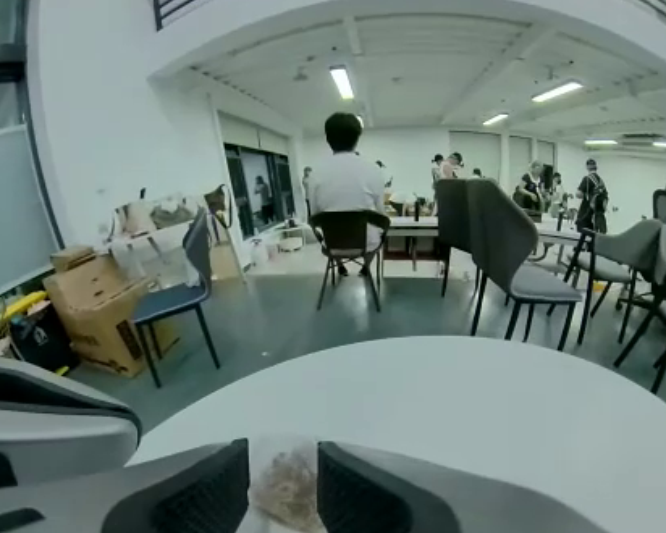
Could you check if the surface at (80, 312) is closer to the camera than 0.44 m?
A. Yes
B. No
B
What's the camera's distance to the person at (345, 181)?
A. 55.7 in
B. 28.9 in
A
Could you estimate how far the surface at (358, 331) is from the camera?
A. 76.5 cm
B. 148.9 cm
B
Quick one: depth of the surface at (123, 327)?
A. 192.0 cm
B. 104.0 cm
B
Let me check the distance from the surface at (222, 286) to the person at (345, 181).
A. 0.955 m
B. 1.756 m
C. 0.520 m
B
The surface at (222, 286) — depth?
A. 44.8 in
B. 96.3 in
B
